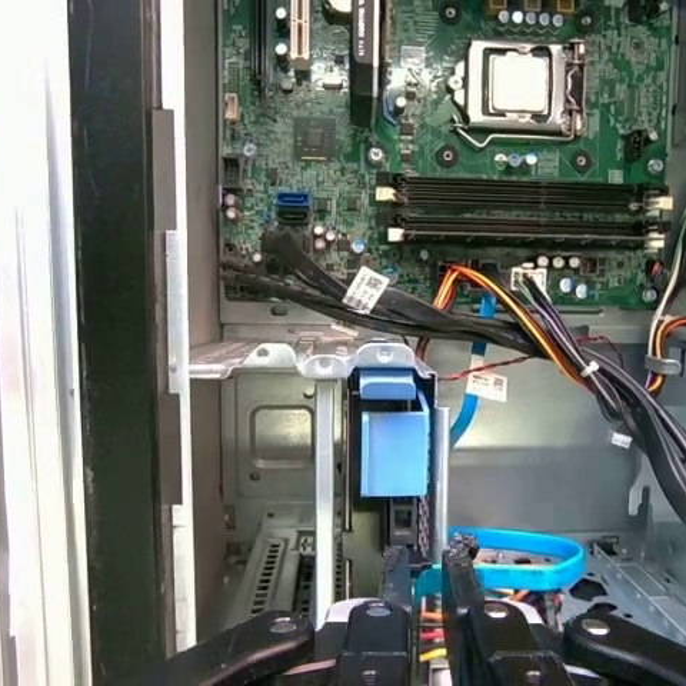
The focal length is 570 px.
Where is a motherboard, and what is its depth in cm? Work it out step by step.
Pixel: (416, 136)
Edges: (222, 153), (665, 153)
Size in the image = 665 - 222 = 443 px
Actual size: about 24.3 cm
Depth = focal length * actual size / size in the image = 570 * 24.3 / 443 = 31.3 cm
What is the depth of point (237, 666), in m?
0.093
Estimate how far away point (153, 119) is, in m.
0.147
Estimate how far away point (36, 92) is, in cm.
14.2
